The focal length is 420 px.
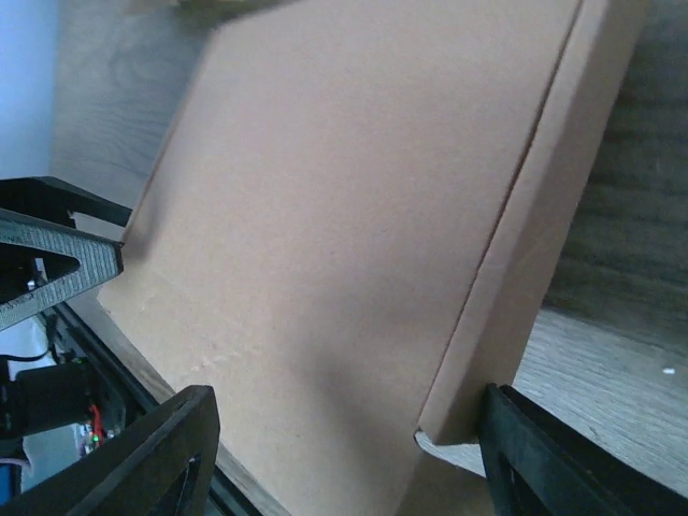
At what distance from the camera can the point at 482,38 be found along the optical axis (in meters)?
0.10

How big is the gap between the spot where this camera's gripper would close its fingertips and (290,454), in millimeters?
27

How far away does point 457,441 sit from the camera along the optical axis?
88mm

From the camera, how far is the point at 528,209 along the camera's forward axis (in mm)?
87

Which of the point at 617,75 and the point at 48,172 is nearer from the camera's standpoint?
the point at 617,75

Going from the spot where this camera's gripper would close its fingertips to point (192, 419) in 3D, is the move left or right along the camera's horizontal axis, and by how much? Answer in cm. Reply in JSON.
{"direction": "left", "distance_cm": 3.1}

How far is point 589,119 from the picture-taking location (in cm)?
9.4

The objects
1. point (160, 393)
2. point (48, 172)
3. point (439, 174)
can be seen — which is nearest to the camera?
point (439, 174)

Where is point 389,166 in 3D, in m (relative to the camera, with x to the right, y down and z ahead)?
(0.013, -0.025, 0.115)

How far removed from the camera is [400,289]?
0.10 meters

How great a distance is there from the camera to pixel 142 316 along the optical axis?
0.614 feet

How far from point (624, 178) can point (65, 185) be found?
0.27 m

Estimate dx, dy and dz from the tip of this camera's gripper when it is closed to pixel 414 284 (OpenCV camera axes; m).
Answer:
(0.016, -0.028, 0.004)

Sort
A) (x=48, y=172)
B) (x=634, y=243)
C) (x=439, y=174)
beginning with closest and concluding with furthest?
(x=439, y=174), (x=634, y=243), (x=48, y=172)

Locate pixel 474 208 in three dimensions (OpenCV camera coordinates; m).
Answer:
(0.030, -0.011, 0.094)

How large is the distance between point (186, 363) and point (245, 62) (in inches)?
5.38

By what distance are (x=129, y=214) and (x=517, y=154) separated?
214 millimetres

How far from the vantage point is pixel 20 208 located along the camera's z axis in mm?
228

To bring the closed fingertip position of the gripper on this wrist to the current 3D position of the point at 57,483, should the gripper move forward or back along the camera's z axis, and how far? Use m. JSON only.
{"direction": "back", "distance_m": 0.040}

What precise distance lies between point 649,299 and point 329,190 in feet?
0.33

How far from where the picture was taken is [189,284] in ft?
0.56

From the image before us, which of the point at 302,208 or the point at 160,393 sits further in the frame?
the point at 160,393

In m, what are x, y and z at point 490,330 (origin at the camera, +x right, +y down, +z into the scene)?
(0.031, 0.015, 0.087)

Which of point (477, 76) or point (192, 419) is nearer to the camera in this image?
point (192, 419)

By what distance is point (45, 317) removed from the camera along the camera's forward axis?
0.59 meters

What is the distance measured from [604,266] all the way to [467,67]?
0.255 feet
